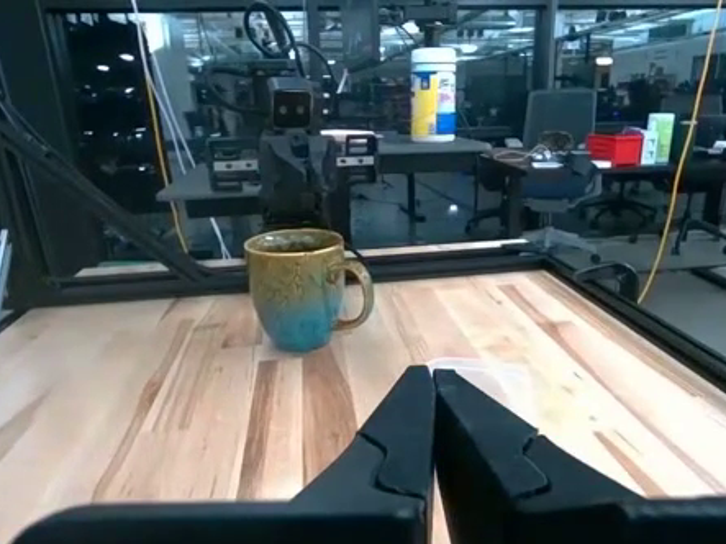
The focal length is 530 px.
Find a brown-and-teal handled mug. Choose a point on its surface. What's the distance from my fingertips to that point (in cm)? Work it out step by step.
Where the fingertips would meet: pixel (438, 388), depth ≈ 10.9 cm
Brown-and-teal handled mug: pixel (300, 264), depth ≈ 50.6 cm
Ahead = object depth - fingertip depth = 50.6 - 10.9 = 39.7 cm
Right of the fingertips ≈ -9.3 cm
Down from the fingertips ≈ -5.0 cm
Total distance = sqrt(ahead^2 + right^2 + down^2) = sqrt(39.7^2 + (-9.3)^2 + (-5.0)^2) = 41.1 cm
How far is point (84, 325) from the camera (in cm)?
65.5
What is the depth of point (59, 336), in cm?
62.3
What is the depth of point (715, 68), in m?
3.506
